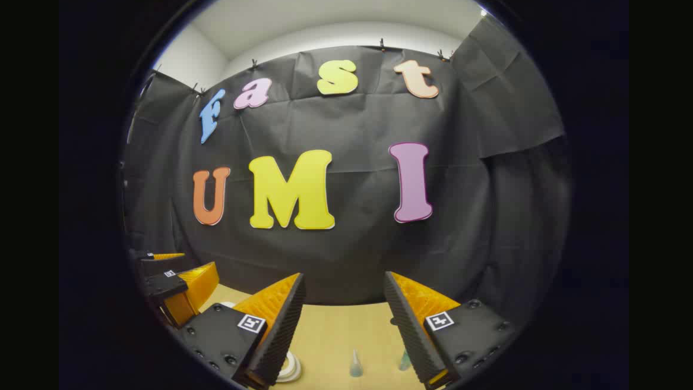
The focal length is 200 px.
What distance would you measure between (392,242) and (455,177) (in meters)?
0.398

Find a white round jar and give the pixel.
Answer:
(288, 368)

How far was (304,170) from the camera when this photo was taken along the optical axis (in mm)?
695

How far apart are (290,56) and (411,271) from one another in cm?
140.5

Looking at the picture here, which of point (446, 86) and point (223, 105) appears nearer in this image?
point (446, 86)

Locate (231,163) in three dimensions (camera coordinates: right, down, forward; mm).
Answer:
(-572, -176, 790)

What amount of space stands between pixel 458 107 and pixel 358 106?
507 millimetres

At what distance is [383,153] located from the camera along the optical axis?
0.663 meters

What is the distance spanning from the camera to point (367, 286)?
640mm

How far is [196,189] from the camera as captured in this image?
2.636 feet

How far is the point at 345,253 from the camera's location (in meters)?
0.637

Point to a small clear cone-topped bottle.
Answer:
(355, 364)

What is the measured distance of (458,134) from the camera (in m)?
0.701

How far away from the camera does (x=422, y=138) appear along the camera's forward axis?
26.24 inches

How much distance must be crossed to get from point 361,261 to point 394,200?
27.8 cm

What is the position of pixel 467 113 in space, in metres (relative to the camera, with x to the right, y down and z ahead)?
(0.621, -0.469, 0.720)

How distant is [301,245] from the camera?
0.662m

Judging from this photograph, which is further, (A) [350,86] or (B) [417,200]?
(A) [350,86]
